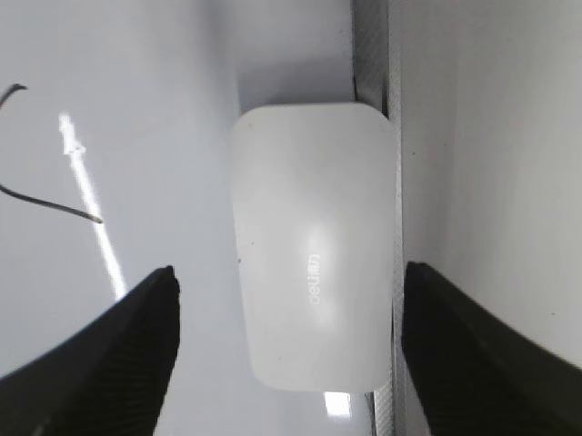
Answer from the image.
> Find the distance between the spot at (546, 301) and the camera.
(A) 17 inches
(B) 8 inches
B
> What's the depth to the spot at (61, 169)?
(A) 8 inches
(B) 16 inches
A
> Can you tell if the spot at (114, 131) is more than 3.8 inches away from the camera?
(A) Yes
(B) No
A
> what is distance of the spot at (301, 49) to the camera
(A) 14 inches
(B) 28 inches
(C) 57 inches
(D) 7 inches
D
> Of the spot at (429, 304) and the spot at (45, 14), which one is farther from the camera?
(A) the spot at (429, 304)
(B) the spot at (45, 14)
B
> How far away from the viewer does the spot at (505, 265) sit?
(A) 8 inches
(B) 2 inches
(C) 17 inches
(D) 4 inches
A
